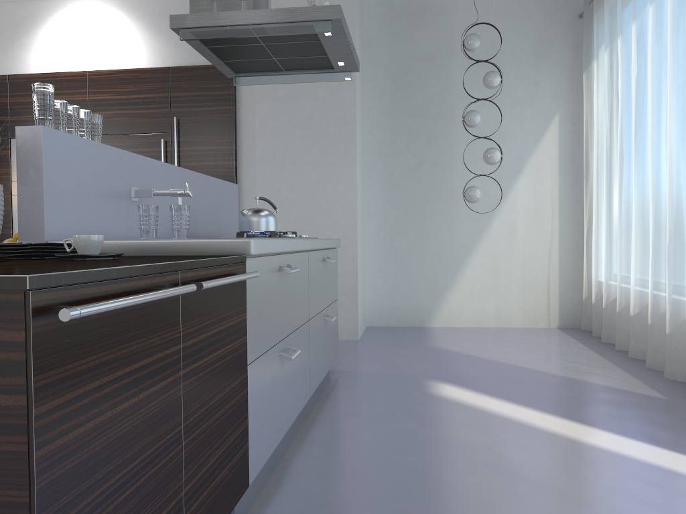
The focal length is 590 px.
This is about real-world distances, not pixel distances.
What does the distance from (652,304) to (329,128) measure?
295 cm

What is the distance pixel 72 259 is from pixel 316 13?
204cm

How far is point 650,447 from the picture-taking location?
2.54 metres

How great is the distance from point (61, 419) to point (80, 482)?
129 mm

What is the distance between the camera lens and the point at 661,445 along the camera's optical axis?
256 cm

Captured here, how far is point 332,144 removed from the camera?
5.31 metres

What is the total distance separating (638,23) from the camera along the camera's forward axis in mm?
4241

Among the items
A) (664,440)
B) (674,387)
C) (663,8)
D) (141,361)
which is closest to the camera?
(141,361)

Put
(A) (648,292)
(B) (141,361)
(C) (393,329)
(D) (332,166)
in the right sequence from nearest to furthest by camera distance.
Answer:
(B) (141,361), (A) (648,292), (D) (332,166), (C) (393,329)

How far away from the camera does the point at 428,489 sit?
2.14 metres

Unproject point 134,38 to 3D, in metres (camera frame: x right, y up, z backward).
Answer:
(-1.93, 2.03, -5.51)

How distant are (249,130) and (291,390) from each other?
3344mm

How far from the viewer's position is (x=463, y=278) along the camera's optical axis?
6044 mm

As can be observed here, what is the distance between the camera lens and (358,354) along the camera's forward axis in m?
4.67

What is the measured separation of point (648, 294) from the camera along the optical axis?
13.8 ft

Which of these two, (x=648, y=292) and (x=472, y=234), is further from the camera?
(x=472, y=234)

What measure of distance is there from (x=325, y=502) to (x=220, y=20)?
241 centimetres

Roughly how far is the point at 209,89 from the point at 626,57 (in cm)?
348

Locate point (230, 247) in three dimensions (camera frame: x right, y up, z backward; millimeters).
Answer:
(-369, 30, -1943)

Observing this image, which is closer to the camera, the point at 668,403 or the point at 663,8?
the point at 668,403

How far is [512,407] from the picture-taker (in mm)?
3166

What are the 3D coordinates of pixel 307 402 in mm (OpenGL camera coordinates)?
(-195, -809, -3299)

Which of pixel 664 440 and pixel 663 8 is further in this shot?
pixel 663 8
